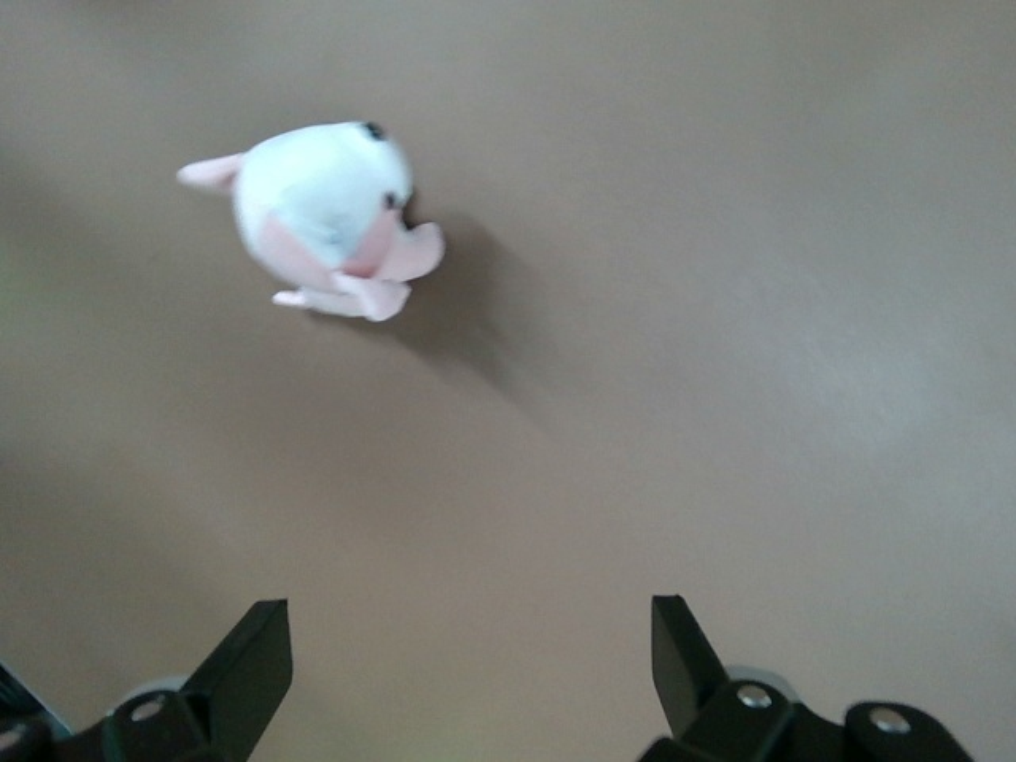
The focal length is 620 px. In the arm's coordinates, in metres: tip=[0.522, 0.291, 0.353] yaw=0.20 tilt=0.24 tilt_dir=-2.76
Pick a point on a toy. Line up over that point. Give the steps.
Toy: at (319, 191)
Going straight down, the gripper lands at: (595, 388)
Error right in the picture ≈ -0.147 m
Error up in the picture ≈ 0.141 m
Picture right, in the arm's axes = (cos(yaw), sin(yaw)) = (cos(0.20), sin(0.20)) = (0.980, 0.199)
Picture up, in the arm's axes = (-sin(yaw), cos(yaw)) = (-0.199, 0.980)
Move = error right × picture right + error up × picture up = -0.147 × (0.980, 0.199) + 0.141 × (-0.199, 0.980) = (-0.172, 0.109) m
Target = tip + move = (0.522, 0.291) + (-0.172, 0.109) = (0.350, 0.400) m
Distance to move = √((-0.172)² + 0.109²) = 0.204 m
Lined up before moving (within 0.02 m)? 0.204 ≥ 0.02, so no
